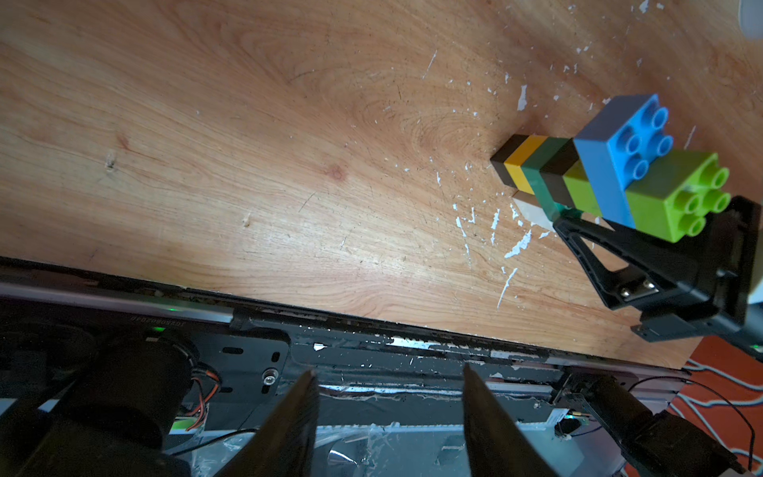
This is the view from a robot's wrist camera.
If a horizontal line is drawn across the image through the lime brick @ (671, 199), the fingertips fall below it.
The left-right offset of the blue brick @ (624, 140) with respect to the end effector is 12.0 cm right.
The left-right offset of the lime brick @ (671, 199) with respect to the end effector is 14.0 cm right.
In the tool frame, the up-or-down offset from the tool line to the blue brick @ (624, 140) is 6.6 cm up.
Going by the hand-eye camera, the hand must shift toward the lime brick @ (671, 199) up.
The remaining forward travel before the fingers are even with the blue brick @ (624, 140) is 7.7 cm.
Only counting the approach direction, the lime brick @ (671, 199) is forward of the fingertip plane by 6.1 cm.
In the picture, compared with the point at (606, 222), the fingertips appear lower.
